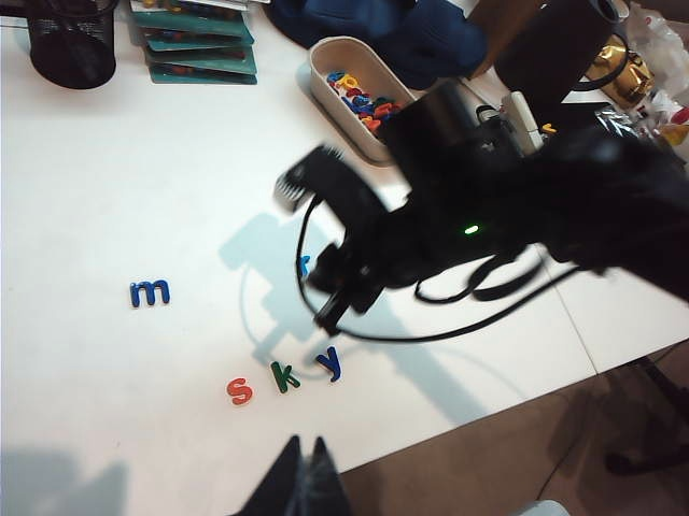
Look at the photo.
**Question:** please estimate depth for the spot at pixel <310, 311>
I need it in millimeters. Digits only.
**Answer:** 523

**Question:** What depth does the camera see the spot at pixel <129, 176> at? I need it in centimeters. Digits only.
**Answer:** 51.4

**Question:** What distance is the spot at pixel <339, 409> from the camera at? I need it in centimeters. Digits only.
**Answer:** 49.4

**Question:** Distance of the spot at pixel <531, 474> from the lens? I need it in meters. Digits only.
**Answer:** 1.371

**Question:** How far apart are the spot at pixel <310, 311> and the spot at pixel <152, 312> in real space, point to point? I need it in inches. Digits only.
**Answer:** 6.1

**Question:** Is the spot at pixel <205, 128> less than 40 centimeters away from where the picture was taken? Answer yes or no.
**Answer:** no

